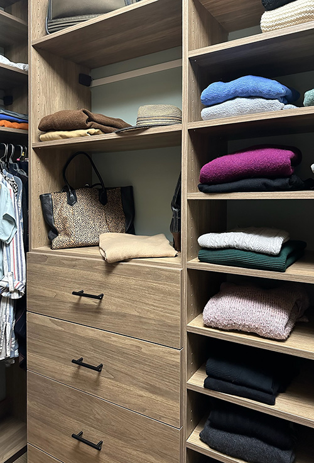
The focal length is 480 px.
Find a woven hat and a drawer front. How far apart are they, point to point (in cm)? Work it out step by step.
Woven hat: pixel (156, 116), depth ≈ 172.8 cm
Drawer front: pixel (119, 301), depth ≈ 176.7 cm
Gap across the image ≈ 68.7 cm
Depth gap = 176.7 - 172.8 = 3.9 cm
Total distance = sqrt(gap across the image^2 + depth gap^2) = sqrt(68.7^2 + 3.9^2) = 68.8 cm
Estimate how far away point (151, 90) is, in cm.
214.3
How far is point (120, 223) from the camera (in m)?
2.172
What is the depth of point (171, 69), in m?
2.072
